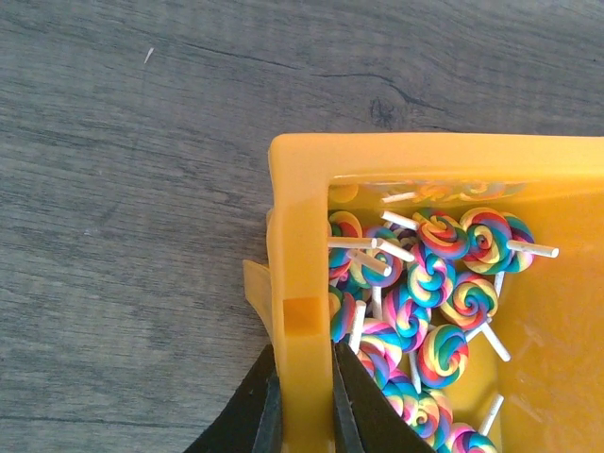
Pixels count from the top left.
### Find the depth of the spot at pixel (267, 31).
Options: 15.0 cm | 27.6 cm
15.0 cm

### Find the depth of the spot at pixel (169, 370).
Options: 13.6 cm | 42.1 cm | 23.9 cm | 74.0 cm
13.6 cm

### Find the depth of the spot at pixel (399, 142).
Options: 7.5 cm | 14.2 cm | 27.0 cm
7.5 cm

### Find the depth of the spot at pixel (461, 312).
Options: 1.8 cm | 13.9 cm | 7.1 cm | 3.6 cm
13.9 cm

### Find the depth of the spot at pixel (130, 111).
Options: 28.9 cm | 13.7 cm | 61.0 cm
13.7 cm

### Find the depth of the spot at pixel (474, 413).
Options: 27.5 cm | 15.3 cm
15.3 cm

